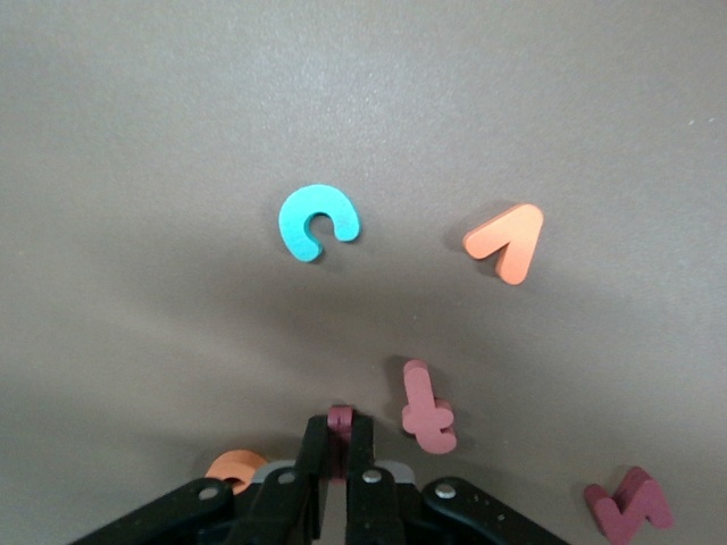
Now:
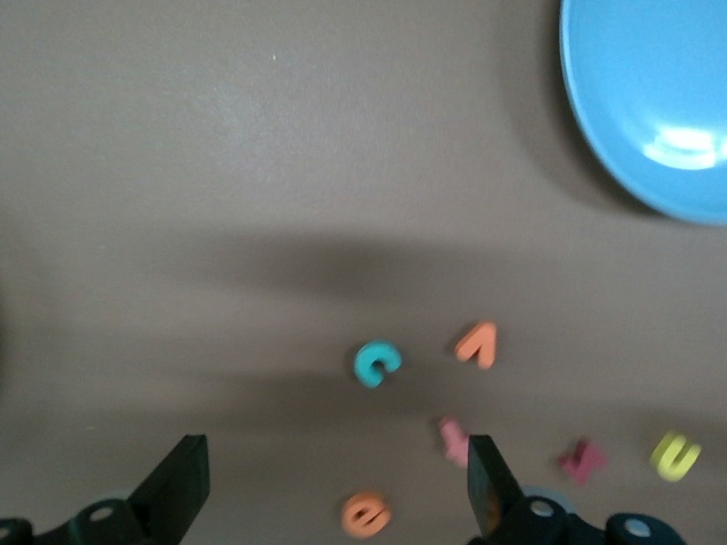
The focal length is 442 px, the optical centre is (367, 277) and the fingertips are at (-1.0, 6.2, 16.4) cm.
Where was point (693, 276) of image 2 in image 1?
out of view
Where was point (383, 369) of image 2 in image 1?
[329, 233]
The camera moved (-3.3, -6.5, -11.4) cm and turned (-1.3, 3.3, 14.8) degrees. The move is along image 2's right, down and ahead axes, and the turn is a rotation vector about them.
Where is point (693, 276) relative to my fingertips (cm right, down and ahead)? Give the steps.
In image 1: out of view, so can't triangulate
Depth ≈ 26.9 cm
Right of the camera ≈ 20.1 cm
Down from the camera ≈ -0.1 cm
From the fingertips = (right, down, depth) − fingertips = (20.1, -0.1, 26.9) − (-1.0, 6.2, 16.4) = (21.1, -6.3, 10.5) cm
Between the fingers? no
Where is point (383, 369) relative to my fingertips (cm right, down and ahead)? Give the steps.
In image 1: (329, 233)
Lens distortion: small
With the camera's turn undone = (329, 233) rotated by (1.3, -3.3, -14.8) degrees = (292, 237)
Shift in y = 237 − 369 = -132 px
Pixels from centre = 237 − 277 = -40 px
Depth = (focal length × move down − pixels from centre × move ahead) ÷ shift = (442 × (-6.5) − (-40) × (-11.4)) ÷ (-132) = (-2873 − 456) ÷ (-132) = -3329 ÷ (-132) = 25.2 cm
Right of the camera = (x − centre x) × depth ÷ focal length = (383 − 367) × 25.2 ÷ 442 = 0.9 cm
Down from the camera = (y − centre y) × depth ÷ focal length = (369 − 277) × 25.2 ÷ 442 = 5.2 cm
From the fingertips = (right, down, depth) − fingertips = (0.9, 5.2, 25.2) − (-1.0, 6.2, 16.4) = (1.9, -1.0, 8.8) cm
Between the fingers? no
